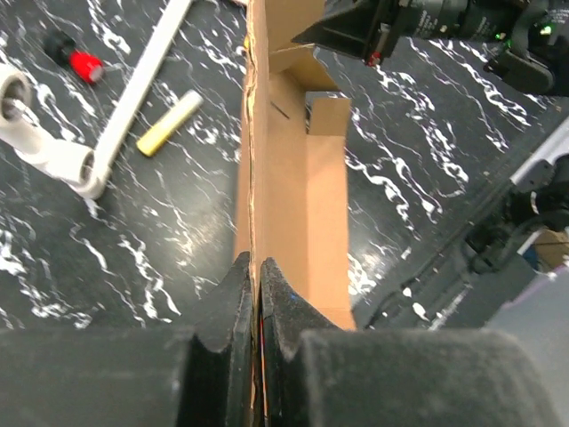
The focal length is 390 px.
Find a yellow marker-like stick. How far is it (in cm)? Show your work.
Pixel: (174, 117)
Opposite edges: (142, 151), (199, 94)
Size in the image = √((199 − 142)² + (151 − 94)²) = 81 px
Real size ≈ 11.9 cm
Distance from the camera = focal length × real size ÷ size in the image = 390 × 11.9 ÷ 81 = 57.3 cm
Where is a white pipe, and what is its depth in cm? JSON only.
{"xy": [135, 89], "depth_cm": 53.8}
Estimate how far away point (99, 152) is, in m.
0.51
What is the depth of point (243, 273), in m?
0.12
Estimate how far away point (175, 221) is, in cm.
53.4
